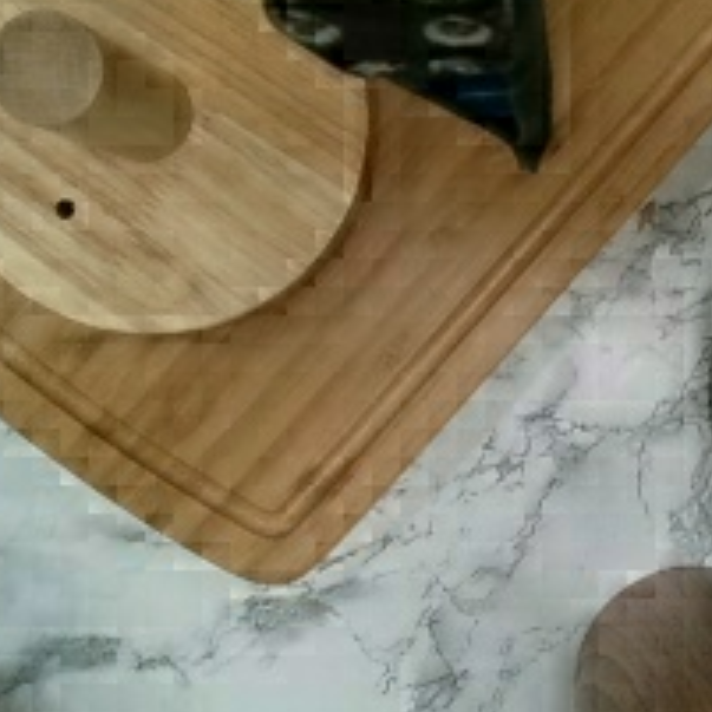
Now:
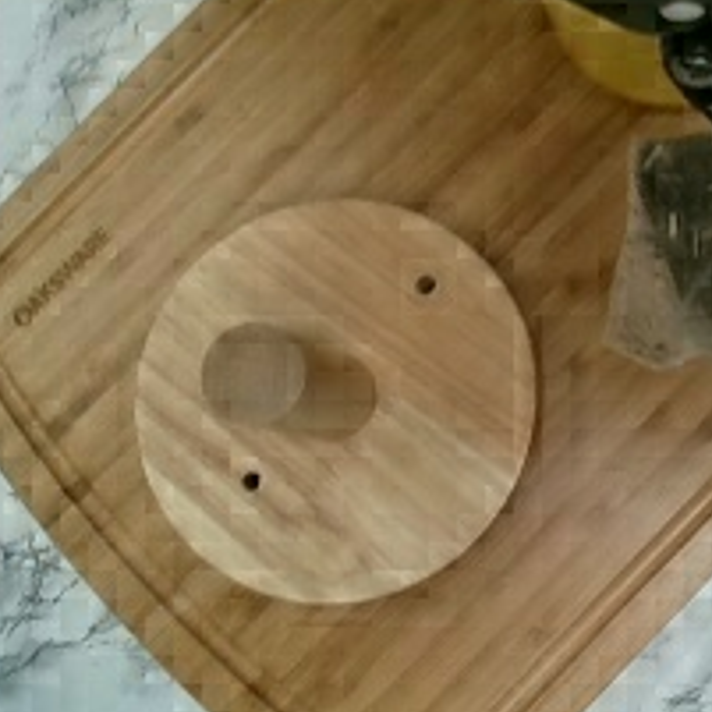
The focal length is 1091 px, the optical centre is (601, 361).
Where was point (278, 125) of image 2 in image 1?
out of view
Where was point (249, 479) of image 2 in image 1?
[62, 207]
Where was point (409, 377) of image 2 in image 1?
[227, 90]
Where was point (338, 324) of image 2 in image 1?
[142, 34]
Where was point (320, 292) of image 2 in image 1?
out of view
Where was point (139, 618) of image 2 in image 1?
out of view
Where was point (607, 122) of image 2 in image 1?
out of view
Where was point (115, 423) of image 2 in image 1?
out of view
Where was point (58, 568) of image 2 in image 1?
out of view
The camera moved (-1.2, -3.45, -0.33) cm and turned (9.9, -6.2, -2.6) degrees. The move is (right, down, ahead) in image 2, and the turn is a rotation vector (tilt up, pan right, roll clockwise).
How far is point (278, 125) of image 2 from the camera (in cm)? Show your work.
In image 1: out of view, so can't triangulate
Depth ≈ 42.5 cm
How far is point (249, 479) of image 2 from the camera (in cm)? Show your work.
In image 1: (62, 207)
Lens distortion: small
Without the rotation = (62, 207) rotated by (-9.9, 6.2, 2.6) degrees = (210, 379)
Disparity in y = 379 − 479 = -100 px
Pixels from centre = 379 − 361 = 18 px
Depth = (focal length × move down − pixels from centre × move ahead) ÷ disparity = (1091 × (-3.45) − 18 × (-0.33)) ÷ (-100) = (-3763.95 − (-5.94)) ÷ (-100) = -3758.01 ÷ (-100) = 37.6 cm
